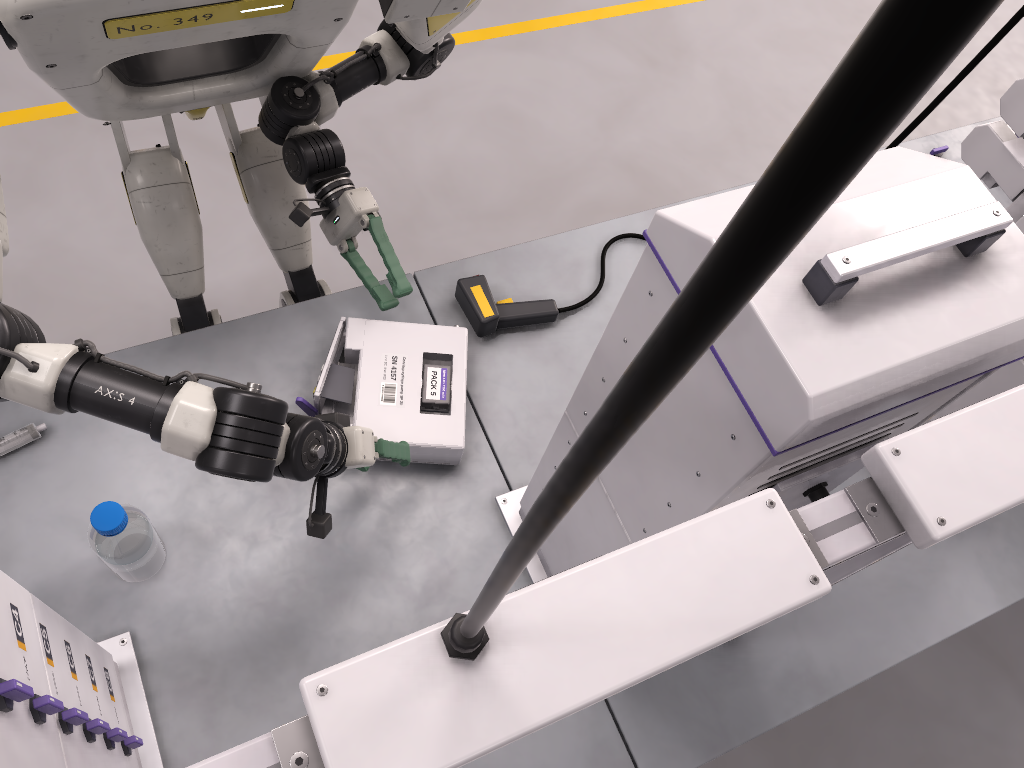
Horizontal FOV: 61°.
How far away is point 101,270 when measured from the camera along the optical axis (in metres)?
2.197

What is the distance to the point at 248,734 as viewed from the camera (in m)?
1.093

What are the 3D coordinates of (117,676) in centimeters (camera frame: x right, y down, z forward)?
(-49.1, 36.4, 107.3)

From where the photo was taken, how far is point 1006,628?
2.141 meters

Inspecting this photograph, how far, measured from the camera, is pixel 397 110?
2609 millimetres

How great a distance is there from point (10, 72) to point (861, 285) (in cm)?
260.1

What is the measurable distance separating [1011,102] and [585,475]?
43.11 inches

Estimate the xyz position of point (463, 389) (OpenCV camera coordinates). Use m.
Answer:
(-0.073, 0.008, 1.294)

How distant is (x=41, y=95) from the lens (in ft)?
7.943

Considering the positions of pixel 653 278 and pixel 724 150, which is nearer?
pixel 653 278

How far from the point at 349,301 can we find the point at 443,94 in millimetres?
1473

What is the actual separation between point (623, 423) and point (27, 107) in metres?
2.721

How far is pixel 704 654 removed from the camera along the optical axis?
1235 millimetres

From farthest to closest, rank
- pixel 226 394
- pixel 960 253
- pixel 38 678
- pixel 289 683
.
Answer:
1. pixel 289 683
2. pixel 226 394
3. pixel 38 678
4. pixel 960 253

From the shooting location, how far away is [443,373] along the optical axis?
4.272 feet

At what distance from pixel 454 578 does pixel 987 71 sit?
9.892 ft

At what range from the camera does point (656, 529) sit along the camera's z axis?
0.851m

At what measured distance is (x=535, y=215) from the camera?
2.507m

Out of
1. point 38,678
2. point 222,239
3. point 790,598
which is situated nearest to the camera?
point 790,598

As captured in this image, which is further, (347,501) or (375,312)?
(375,312)

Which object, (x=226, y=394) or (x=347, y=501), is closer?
(x=226, y=394)

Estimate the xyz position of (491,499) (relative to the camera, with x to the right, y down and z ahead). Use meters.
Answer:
(-0.031, 0.173, 1.292)

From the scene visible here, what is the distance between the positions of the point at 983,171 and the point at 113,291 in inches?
76.08
